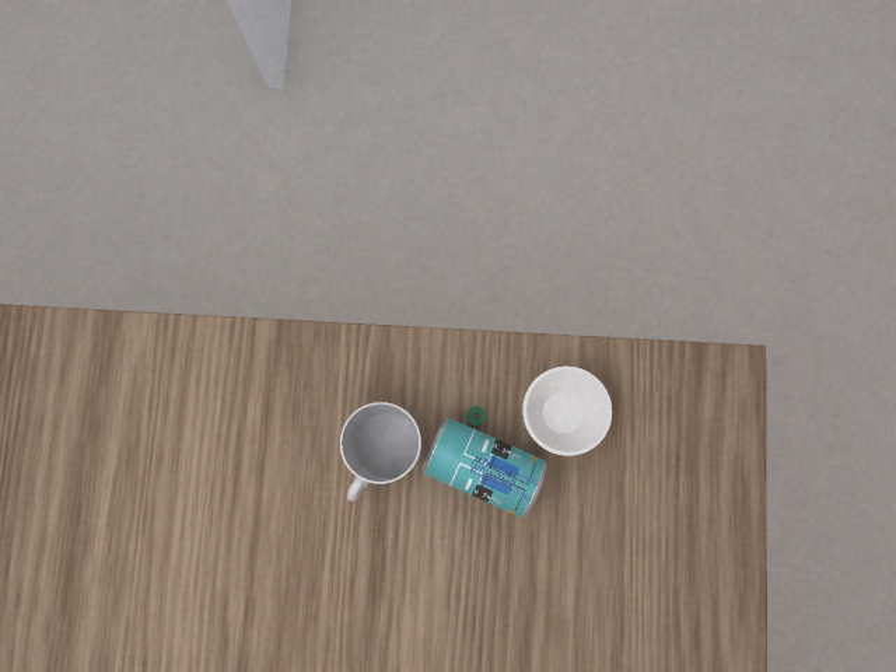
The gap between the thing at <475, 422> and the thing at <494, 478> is 10 mm.
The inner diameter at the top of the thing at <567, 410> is 88 mm.
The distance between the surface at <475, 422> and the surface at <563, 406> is 101 mm.
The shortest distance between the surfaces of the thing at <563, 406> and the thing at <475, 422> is 47 mm.
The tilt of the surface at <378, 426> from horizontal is 0°.
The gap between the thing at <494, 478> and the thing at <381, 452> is 7 mm.
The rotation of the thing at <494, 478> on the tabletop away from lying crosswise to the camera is 24°.
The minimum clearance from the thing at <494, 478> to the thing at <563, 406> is 11 mm.
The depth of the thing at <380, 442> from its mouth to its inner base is 100 mm.
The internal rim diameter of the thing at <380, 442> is 77 mm.
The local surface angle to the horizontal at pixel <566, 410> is 0°.
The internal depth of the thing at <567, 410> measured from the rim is 35 mm.
